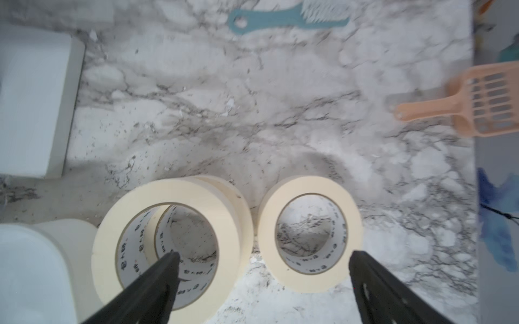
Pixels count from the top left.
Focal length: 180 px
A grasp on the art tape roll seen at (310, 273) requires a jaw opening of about 11.2 cm.
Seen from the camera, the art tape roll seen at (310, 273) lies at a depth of 19.0 cm.
